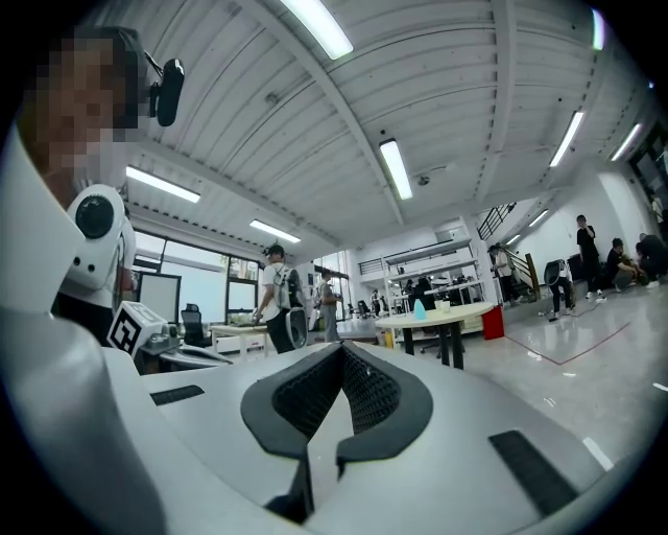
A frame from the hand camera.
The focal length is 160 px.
Of the point at <221, 324> and the point at <241, 178>, which has the smaller depth? Answer in a sentence.
Between the point at <241, 178> and the point at <221, 324>, the nearer to the camera turns out to be the point at <241, 178>.
I want to know how far the point at <219, 247> is from the camera. I need it in m. Answer in a sentence.
The point at <219, 247> appears at a camera distance of 3.57 meters.
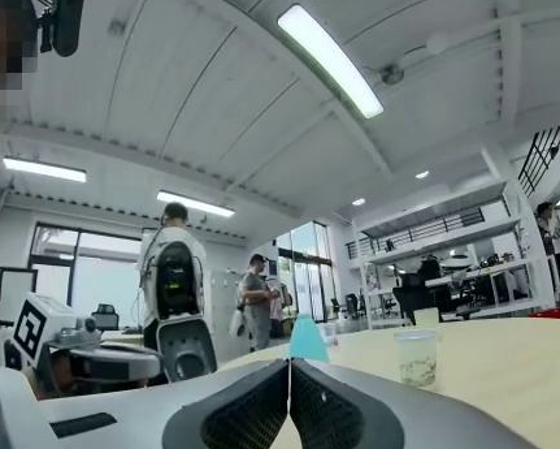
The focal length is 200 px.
Of the cup at pixel <416, 358> and the point at <367, 231>, which has the smaller depth? Answer in a sentence.
Between the point at <367, 231> and the cup at pixel <416, 358>, the nearer to the camera turns out to be the cup at pixel <416, 358>.
I want to know how far the point at <126, 247> is from the camera. I need it in m. Answer in a sentence.
The point at <126, 247> appears at a camera distance of 3.55 meters.
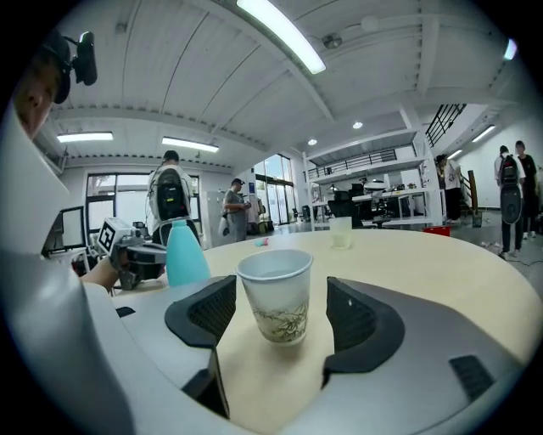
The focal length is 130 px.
Of the point at <265, 138> and the point at <336, 177>, which has the smaller depth? Answer in a sentence.
Between the point at <336, 177> and the point at <265, 138>, the nearer to the camera turns out to be the point at <336, 177>.
I want to know how far the point at <214, 127> is from the camera. I need it in m. Answer in a sentence.
The point at <214, 127> appears at a camera distance of 2.23 meters.
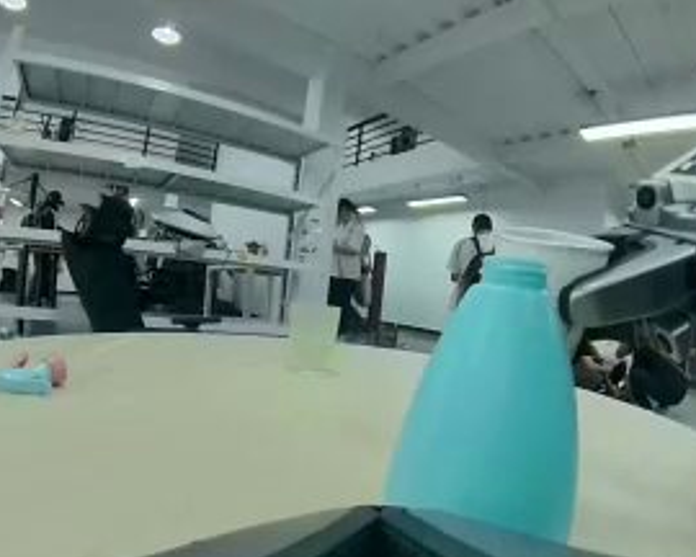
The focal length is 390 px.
Of the bottle at pixel <483, 400> and the point at <171, 220>, which has the smaller depth? Answer in a sentence.
Between the point at <171, 220> and the bottle at pixel <483, 400>, the nearer to the camera turns out to be the bottle at pixel <483, 400>.
I want to know how far the point at <398, 27> is from the camera. I need it in m. Answer in a sentence.
The point at <398, 27> appears at a camera distance of 2.72 meters.
